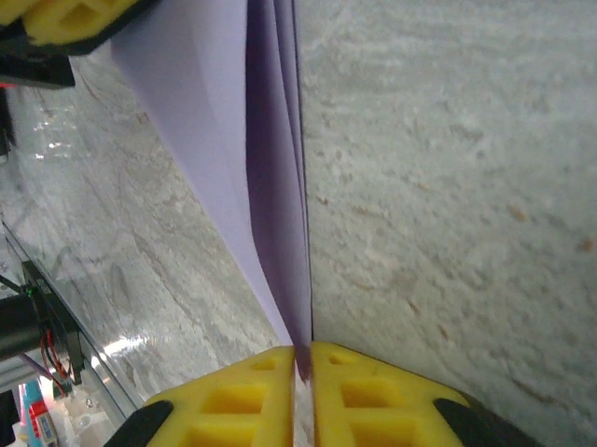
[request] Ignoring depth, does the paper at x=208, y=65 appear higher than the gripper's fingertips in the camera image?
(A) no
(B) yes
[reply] (B)
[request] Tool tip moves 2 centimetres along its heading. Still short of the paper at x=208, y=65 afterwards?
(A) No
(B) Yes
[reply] (B)
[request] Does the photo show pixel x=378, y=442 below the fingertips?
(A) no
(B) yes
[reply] (B)
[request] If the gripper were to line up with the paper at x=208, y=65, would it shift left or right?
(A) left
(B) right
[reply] (A)
